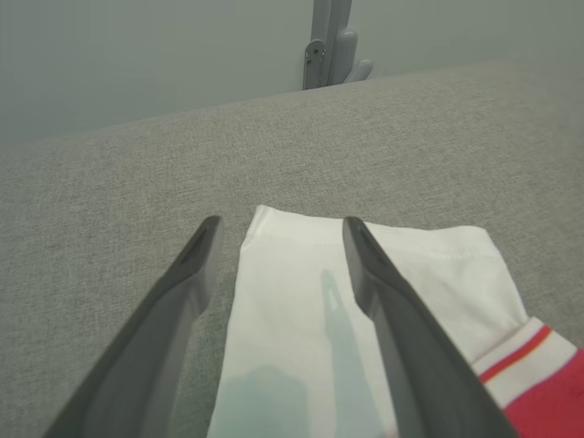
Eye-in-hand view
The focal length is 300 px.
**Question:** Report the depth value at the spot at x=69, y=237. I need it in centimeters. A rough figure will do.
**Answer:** About 15 cm.

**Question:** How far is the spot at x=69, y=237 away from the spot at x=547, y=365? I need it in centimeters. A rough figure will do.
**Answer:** About 23 cm.

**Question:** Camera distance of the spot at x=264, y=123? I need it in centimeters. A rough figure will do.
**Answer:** About 21 cm.

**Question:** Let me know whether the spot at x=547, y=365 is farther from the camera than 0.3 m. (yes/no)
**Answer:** No.

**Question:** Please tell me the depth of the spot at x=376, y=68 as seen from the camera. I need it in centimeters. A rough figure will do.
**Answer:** About 60 cm.

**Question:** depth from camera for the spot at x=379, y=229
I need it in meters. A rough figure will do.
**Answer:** About 0.16 m.

